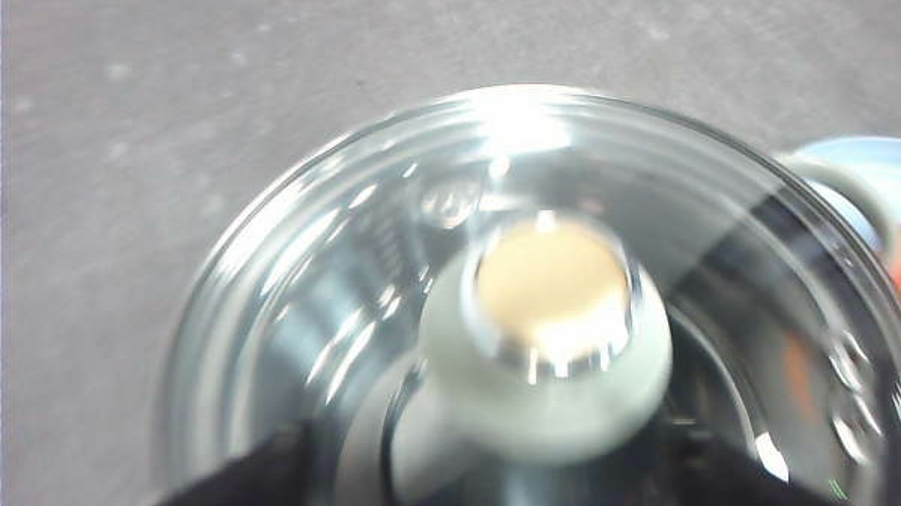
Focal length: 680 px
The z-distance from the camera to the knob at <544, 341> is 6.1 in.
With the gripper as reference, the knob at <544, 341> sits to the right.
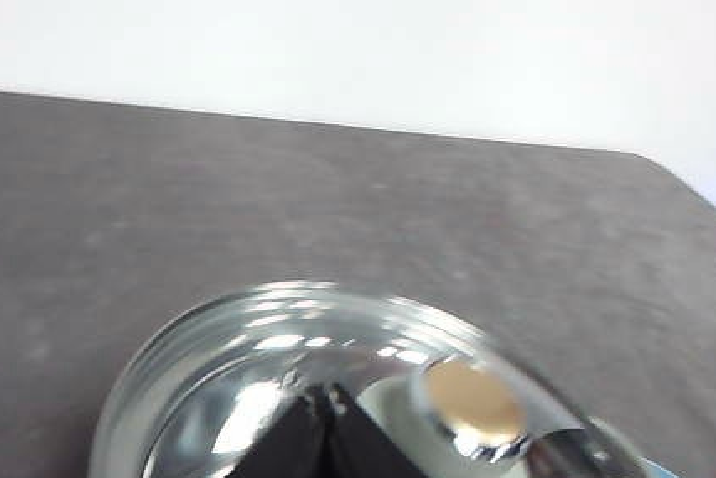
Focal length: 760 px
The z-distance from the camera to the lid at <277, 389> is 14.2 in.
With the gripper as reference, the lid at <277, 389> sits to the left.
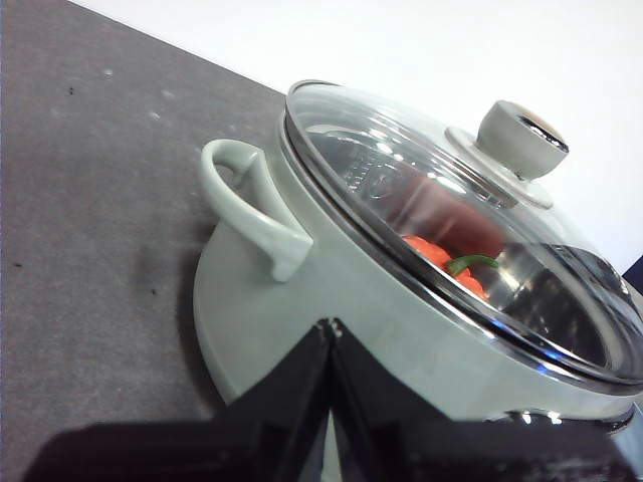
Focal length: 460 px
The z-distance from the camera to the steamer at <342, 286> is 7.2 in.
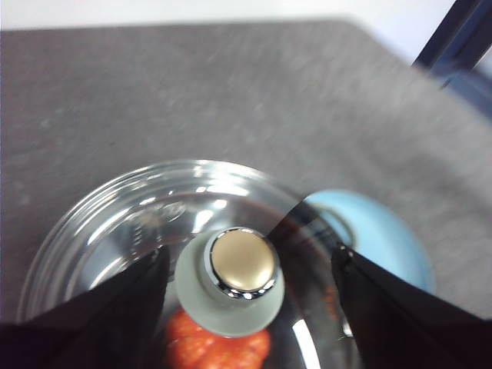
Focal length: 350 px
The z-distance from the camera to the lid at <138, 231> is 11.7 in.
